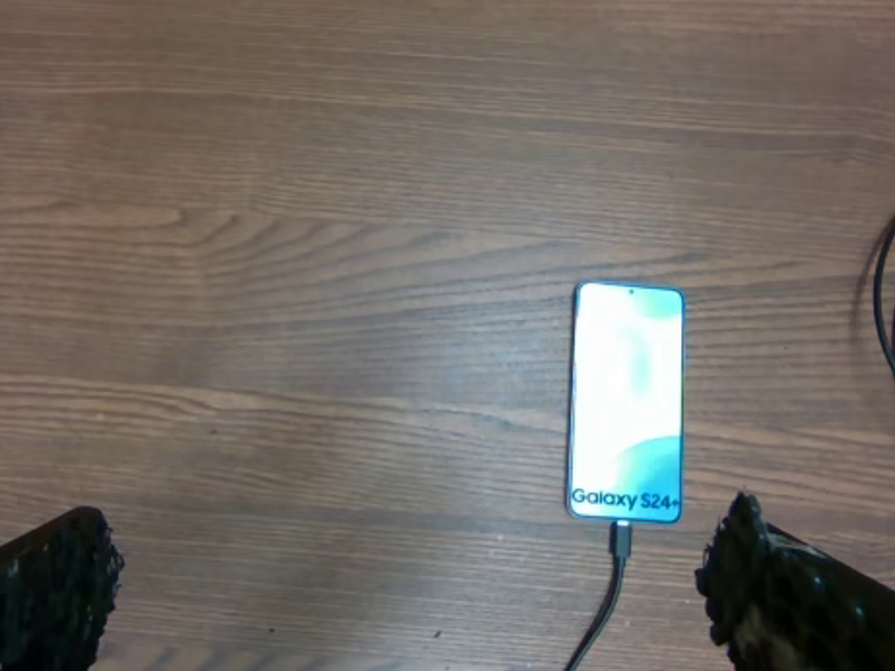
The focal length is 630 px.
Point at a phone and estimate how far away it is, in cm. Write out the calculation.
Location: (626, 421)
Opposite edges: (625, 518), (628, 283)
Span in pixels = sqrt((628 - 625)**2 + (518 - 283)**2) = 235 px
Real span ~ 15.7 cm
Depth = focal length * real span / span in pixels = 630 * 15.7 / 235 = 42.1 cm
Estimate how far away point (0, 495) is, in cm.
40.2
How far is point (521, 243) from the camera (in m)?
0.446
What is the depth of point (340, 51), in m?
0.465
